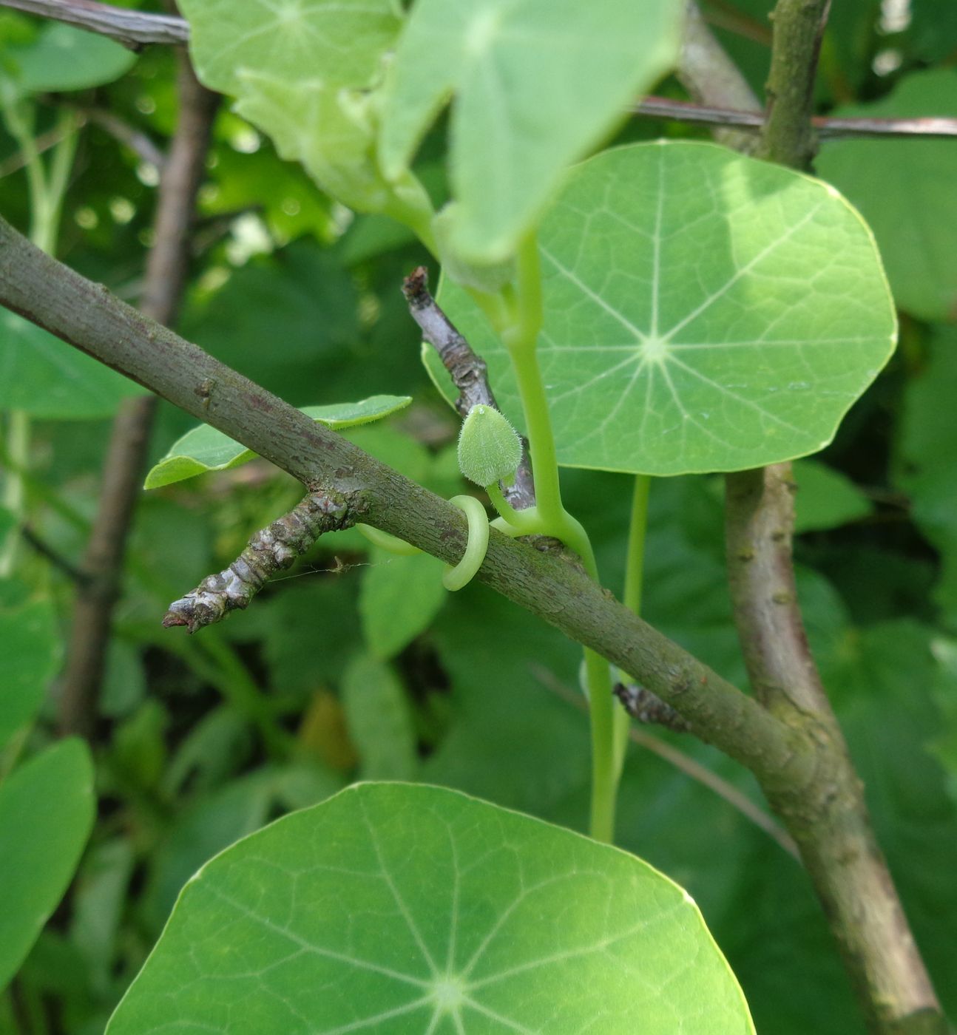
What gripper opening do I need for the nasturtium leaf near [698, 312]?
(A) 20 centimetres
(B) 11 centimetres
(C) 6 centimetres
C
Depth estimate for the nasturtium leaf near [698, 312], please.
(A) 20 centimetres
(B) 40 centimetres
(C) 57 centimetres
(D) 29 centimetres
A
